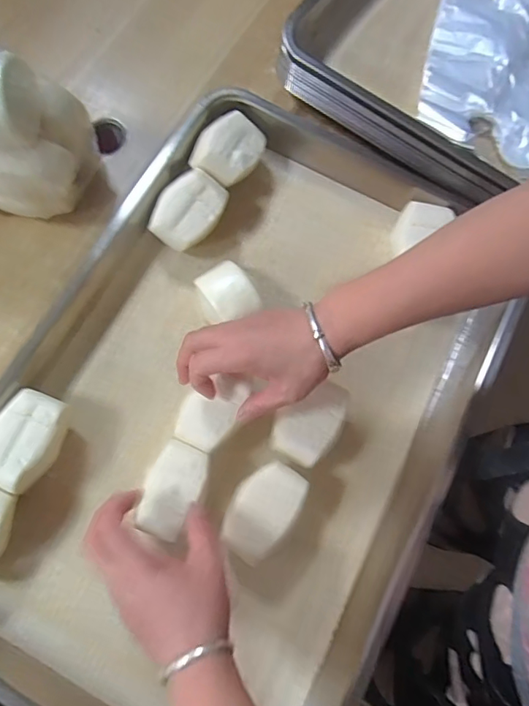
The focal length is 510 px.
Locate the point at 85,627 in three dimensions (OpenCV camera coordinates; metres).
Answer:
(-0.157, 0.238, 0.441)

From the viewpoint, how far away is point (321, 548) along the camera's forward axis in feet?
1.601

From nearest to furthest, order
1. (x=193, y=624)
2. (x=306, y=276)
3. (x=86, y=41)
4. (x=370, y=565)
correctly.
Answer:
(x=193, y=624)
(x=370, y=565)
(x=306, y=276)
(x=86, y=41)

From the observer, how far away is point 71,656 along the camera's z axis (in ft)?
1.419

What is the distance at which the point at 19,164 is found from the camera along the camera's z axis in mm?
440

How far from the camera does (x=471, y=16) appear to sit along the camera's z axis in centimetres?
59.7

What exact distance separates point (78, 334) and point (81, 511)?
16.9cm

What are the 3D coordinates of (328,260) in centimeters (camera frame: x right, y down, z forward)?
(6.9, -10.3, 56.2)

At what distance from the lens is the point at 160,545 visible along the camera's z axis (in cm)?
42.9

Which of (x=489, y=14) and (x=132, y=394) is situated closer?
(x=132, y=394)

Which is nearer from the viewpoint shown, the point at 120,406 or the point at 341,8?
the point at 120,406

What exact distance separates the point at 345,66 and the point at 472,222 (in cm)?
33.8

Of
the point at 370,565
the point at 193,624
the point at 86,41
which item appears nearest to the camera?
the point at 193,624

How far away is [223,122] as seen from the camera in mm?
525

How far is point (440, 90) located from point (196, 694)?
1.958 feet

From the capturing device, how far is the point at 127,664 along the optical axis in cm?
43.8

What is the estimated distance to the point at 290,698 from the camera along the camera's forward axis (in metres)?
0.442

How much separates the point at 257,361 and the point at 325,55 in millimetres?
406

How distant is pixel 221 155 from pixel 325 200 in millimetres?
134

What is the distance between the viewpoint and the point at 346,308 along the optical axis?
39.3 centimetres

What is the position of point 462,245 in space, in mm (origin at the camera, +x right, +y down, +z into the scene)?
(134, -74, 354)

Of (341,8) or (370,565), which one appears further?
(341,8)

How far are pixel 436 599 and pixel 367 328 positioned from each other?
22.19 inches
